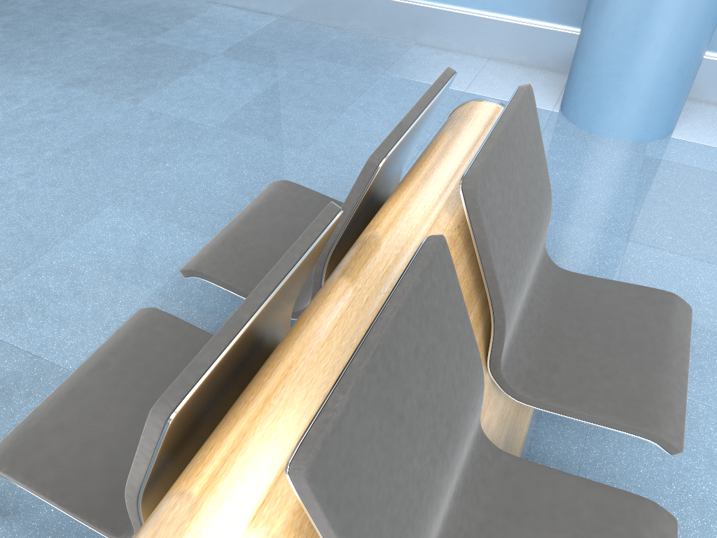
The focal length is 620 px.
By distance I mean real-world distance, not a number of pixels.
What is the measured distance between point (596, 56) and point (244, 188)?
179cm

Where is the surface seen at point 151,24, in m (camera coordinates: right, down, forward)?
(-1.36, -1.60, 4.07)

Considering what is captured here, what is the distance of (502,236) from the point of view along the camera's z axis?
1276 millimetres

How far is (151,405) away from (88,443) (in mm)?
142

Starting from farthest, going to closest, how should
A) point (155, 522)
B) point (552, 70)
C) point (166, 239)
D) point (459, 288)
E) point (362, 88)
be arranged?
point (552, 70) > point (362, 88) > point (166, 239) > point (459, 288) > point (155, 522)

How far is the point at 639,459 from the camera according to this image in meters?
1.74

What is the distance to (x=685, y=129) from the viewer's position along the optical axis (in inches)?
127

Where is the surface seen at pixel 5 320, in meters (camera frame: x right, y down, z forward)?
(-1.17, 0.17, 2.05)

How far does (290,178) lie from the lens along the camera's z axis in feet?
9.01

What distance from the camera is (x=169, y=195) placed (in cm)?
262

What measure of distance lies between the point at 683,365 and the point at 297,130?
2127mm

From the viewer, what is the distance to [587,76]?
10.0ft

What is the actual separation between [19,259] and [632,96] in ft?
9.03

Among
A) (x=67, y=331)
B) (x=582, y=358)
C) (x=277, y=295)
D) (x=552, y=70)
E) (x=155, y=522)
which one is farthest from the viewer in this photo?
(x=552, y=70)

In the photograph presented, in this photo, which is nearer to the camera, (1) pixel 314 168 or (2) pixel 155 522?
(2) pixel 155 522

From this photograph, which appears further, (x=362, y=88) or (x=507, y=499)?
(x=362, y=88)

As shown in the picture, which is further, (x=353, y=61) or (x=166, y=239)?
(x=353, y=61)

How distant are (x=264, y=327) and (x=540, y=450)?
1.04 meters

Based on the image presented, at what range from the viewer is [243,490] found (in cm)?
78

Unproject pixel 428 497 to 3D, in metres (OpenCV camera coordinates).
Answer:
(0.11, 0.35, 0.96)

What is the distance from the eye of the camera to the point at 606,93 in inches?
118

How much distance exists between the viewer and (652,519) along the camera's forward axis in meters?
1.17

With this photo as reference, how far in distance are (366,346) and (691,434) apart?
142 cm
